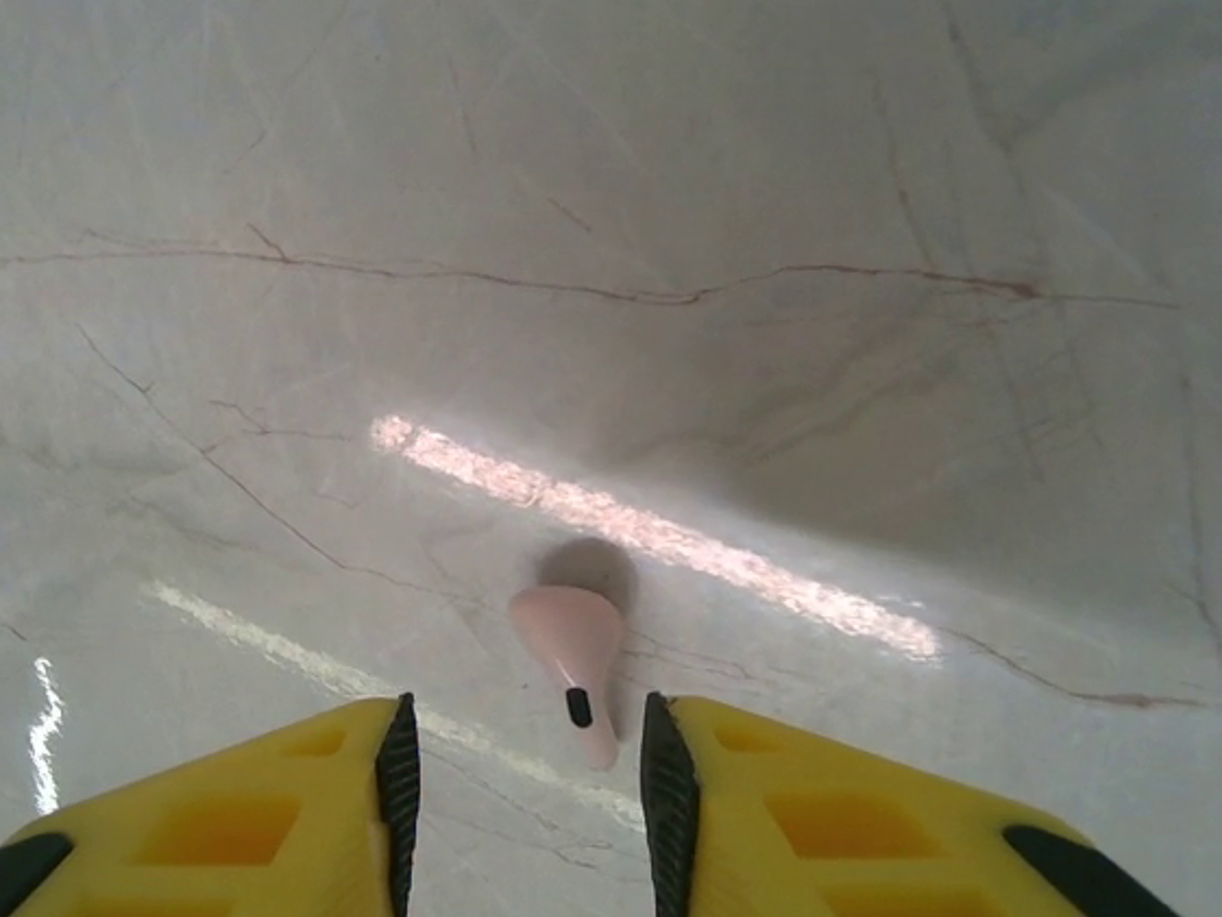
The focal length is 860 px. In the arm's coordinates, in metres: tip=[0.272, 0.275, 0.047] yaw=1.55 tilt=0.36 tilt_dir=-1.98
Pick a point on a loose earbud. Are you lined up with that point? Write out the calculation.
Loose earbud: pixel (567, 637)
Going straight down, the gripper lands at: (599, 602)
Error right in the picture: about -0.004 m
Error up in the picture: about -0.005 m
Picture right, in the arm's axes = (cos(yaw), sin(yaw)) = (cos(1.55), sin(1.55)) = (0.021, 1.000)
Picture up, in the arm's axes = (-sin(yaw), cos(yaw)) = (-1.000, 0.021)
Move = error right * picture right + error up * picture up = -0.004 * (0.021, 1.000) + (-0.005) * (-1.000, 0.021) = (0.005, -0.004) m
Target = tip + move = (0.272, 0.275) + (0.005, -0.004) = (0.277, 0.271) m
Distance to move = sqrt(0.005^2 + (-0.004)^2) = 0.006 m
Lined up (within 0.02 m)? 0.006 < 0.02, so yes
